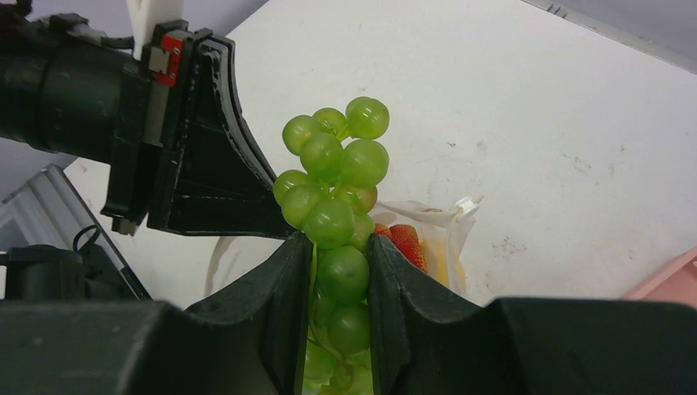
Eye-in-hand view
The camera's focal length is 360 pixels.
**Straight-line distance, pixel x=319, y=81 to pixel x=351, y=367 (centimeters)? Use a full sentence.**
Pixel x=319, y=81 and pixel x=351, y=367 are 50.1 cm apart.

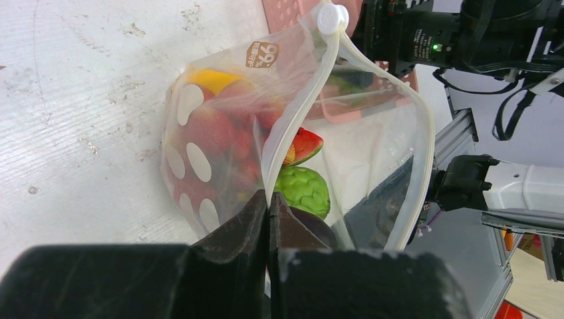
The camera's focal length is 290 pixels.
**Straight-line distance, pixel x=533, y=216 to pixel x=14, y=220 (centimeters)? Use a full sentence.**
Pixel x=533, y=216 and pixel x=14, y=220 are 96.7 cm apart.

